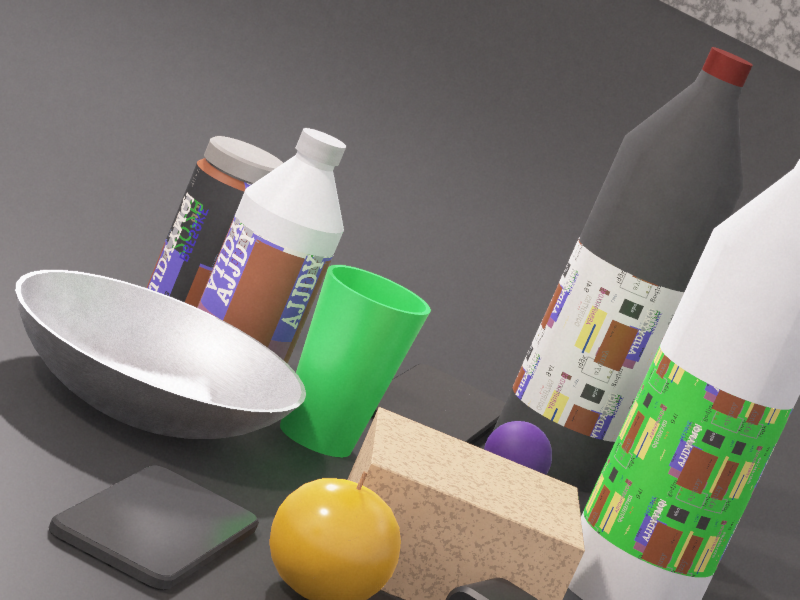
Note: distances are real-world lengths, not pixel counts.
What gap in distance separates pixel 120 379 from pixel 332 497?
0.173 m

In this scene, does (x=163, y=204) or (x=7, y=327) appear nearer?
(x=7, y=327)

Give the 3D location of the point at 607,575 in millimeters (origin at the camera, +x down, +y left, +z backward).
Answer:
(165, -125, -1494)

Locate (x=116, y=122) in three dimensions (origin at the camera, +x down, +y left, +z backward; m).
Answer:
(-0.156, 0.249, -2.189)

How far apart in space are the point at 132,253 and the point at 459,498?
525 millimetres

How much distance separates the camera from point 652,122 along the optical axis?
1673mm

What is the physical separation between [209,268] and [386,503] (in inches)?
14.49

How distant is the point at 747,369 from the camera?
1.454m

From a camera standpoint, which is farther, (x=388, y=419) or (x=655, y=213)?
(x=655, y=213)

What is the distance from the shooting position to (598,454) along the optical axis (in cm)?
170.5

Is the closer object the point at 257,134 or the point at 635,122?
the point at 257,134

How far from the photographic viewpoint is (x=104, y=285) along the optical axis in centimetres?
156.8

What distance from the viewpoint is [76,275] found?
1.553 metres

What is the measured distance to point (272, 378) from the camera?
154.9 cm

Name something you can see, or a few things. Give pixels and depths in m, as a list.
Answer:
- phone (442, 403): 1.746 m
- bowl (155, 356): 1.567 m

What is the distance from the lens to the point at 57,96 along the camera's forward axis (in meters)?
2.191

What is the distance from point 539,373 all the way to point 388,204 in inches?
25.47

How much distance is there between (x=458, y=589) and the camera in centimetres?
131.5
